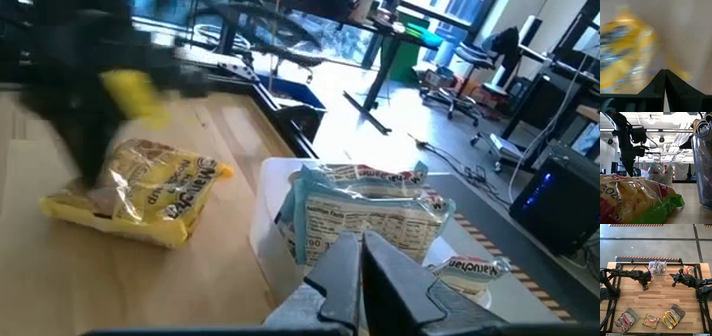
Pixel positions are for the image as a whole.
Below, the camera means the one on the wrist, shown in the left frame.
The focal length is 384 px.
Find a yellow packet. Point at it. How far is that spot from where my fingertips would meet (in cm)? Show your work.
Where the fingertips would meet: at (366, 247), depth: about 10.9 cm
Yellow packet: at (137, 190), depth: about 31.0 cm
Forward = object depth - fingertip depth = 31.0 - 10.9 = 20.1 cm
Right of the fingertips: about -16.6 cm
Down from the fingertips: about -1.2 cm
Distance = sqrt(forward^2 + right^2 + down^2) = sqrt(20.1^2 + (-16.6)^2 + (-1.2)^2) = 26.1 cm
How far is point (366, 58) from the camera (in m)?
4.35
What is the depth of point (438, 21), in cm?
458.6
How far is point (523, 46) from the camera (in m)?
4.18
